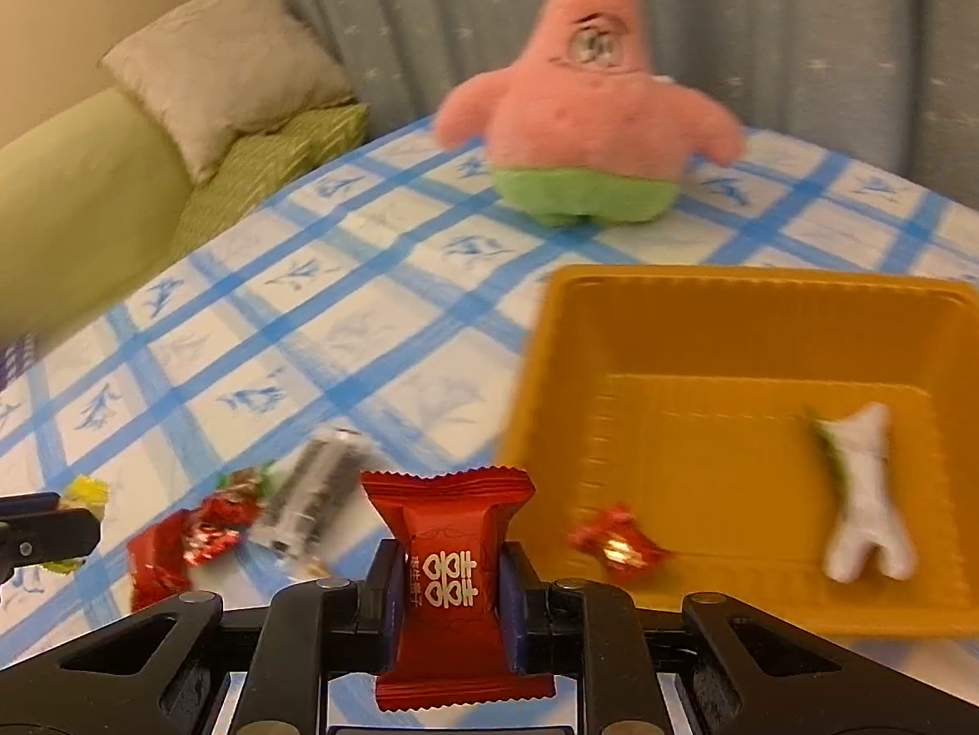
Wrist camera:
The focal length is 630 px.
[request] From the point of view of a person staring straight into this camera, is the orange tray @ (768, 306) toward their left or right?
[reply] left
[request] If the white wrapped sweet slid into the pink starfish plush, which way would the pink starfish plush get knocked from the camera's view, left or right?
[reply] left
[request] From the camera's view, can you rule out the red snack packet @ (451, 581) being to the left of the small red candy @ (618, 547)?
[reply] no
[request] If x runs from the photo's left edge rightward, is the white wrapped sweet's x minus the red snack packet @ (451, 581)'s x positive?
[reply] yes
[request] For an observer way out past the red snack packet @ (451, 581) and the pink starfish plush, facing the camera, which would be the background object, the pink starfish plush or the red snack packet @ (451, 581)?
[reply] the red snack packet
